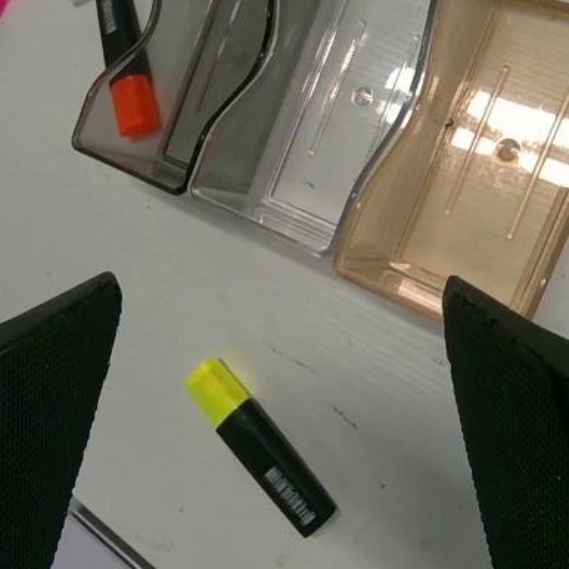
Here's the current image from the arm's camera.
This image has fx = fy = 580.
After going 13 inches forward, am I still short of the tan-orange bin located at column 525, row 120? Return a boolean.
False
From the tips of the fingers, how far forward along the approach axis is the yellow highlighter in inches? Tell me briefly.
Approximately 0.8 inches.
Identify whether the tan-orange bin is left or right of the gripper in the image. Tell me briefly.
Right!
